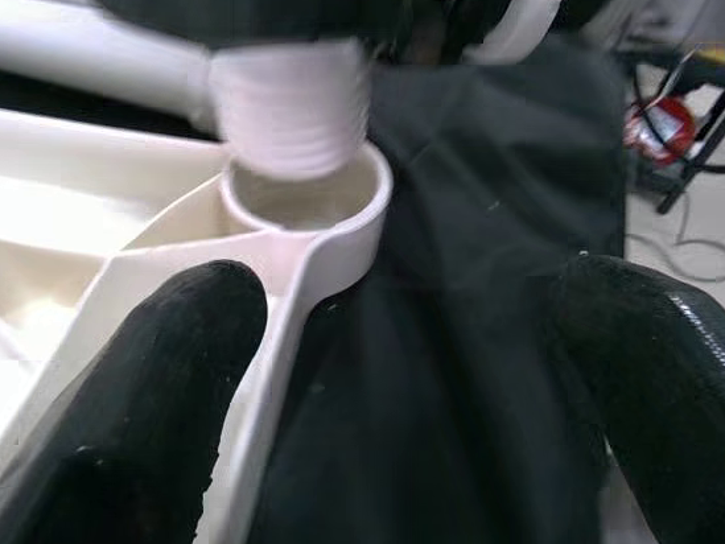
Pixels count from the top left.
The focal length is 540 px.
**Question:** What's the camera's distance to point (465, 5)? Measure in centimeters. A rough figure will do.
**Answer:** 12 cm

**Question:** Please give distance of point (550, 240) from point (263, 83). Measure in centimeters. A rough figure will do.
**Answer:** 12 cm

**Question:** camera to point (667, 309) distance pls
Measure in centimeters. A rough figure will do.
**Answer:** 7 cm

